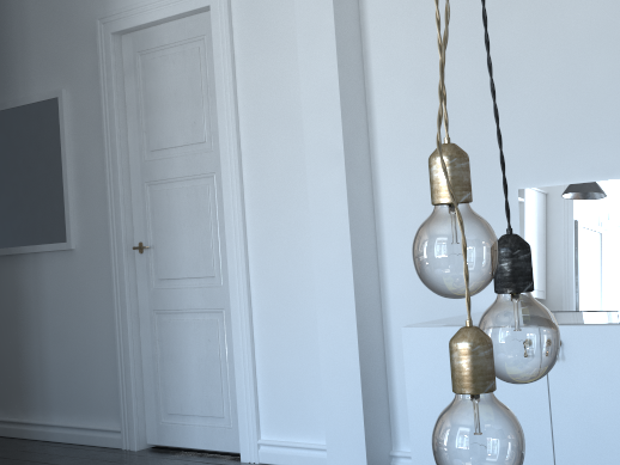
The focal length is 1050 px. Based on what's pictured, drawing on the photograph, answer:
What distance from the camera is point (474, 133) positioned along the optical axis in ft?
14.7

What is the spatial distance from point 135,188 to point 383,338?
188 cm

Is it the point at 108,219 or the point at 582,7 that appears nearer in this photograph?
the point at 582,7

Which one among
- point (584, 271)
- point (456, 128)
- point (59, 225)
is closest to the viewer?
point (584, 271)

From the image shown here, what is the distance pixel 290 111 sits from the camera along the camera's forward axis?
5137mm

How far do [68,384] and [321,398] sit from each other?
1934 mm

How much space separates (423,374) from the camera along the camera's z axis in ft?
13.2

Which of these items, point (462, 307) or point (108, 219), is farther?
point (108, 219)

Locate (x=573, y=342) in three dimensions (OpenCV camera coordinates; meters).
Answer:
(0.90, 0.38, 3.64)

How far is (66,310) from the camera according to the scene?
629 centimetres

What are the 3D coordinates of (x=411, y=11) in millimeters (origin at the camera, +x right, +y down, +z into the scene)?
(450, -988, 4668)

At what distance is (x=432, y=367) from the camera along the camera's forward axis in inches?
158

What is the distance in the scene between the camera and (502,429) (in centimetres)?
83

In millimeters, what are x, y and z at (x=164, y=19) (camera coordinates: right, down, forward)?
(-791, -1159, 5677)

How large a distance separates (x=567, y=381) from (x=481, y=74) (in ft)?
4.72

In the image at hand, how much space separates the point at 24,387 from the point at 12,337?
33cm

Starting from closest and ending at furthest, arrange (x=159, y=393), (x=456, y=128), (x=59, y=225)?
(x=456, y=128), (x=159, y=393), (x=59, y=225)

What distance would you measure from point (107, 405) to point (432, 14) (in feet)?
9.80

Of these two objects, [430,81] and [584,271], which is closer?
[584,271]

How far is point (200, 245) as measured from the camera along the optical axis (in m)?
5.63

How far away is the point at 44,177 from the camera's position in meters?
6.35

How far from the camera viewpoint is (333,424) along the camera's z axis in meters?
4.78

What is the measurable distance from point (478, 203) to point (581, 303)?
2.05 feet
